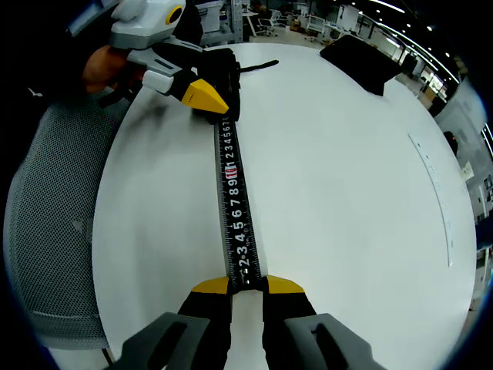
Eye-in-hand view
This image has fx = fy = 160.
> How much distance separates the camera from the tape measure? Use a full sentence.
Seen from the camera, the tape measure lies at a depth of 4.6 inches.
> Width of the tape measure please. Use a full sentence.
From the image, the width of the tape measure is estimated at 0.9 inches.
